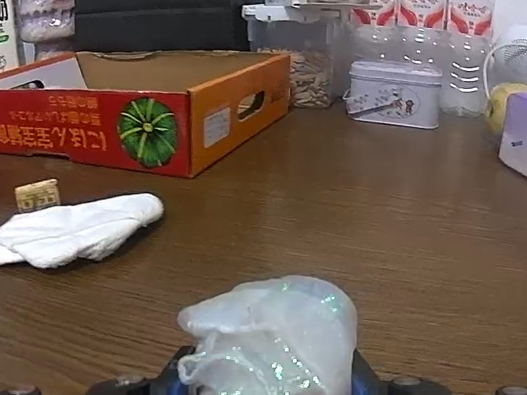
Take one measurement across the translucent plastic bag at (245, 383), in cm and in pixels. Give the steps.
Actual span: about 3.9 cm
Opposite edges: (185, 383), (350, 383)
Span in the image = 350 - 185 = 165 px
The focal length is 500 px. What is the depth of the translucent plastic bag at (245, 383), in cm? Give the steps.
Distance from the camera = focal length * actual span / span in the image = 500 * 3.9 / 165 = 11.8 cm
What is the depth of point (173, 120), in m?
0.364
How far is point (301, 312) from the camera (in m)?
0.126
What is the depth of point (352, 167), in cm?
41.2
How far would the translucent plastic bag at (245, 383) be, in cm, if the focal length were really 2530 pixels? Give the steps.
Distance from the camera = focal length * actual span / span in the image = 2530 * 3.9 / 165 = 59.8 cm
